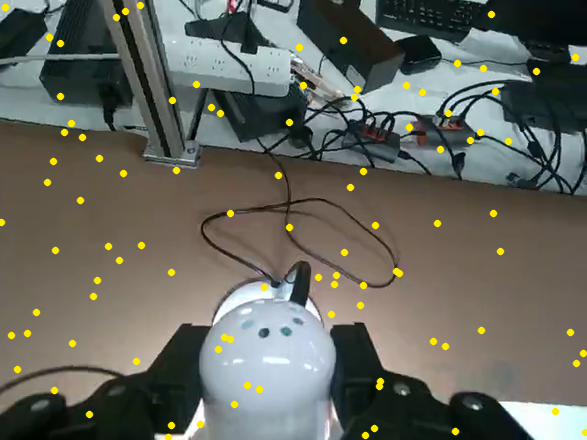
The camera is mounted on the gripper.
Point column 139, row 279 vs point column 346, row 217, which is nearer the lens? point column 139, row 279
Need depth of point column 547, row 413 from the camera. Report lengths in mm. 447 millimetres
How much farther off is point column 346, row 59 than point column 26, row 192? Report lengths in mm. 165 millimetres
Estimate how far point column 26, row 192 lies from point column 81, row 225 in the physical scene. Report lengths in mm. 100 millimetres
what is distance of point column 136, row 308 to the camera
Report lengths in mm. 445 millimetres
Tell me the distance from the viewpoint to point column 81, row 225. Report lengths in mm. 484 millimetres
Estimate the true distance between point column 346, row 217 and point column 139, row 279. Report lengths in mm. 302 millimetres
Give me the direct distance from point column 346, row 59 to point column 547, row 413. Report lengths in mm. 633 millimetres
